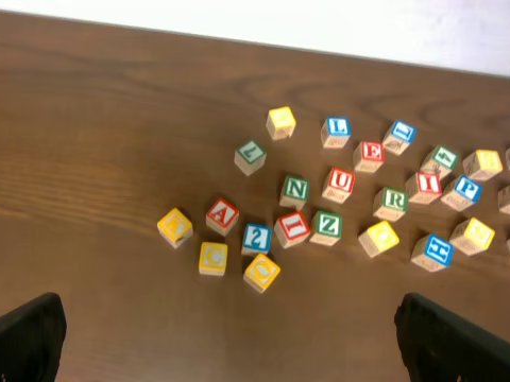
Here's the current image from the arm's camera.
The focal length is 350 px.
What distance along the pointing axis separates the jaws from the wooden block at (472, 237)?
=> 0.276 m.
Along the gripper's pointing direction, would the wooden cube at (434, 249) lie beyond a 0.6 m advance? (yes/no)
=> No.
For the next grasp on the wooden cube at (434, 249), shift left or shift right?
=> Right.
sideways offset the wooden block at (472, 237) vs gripper
=> 0.294 m to the right.
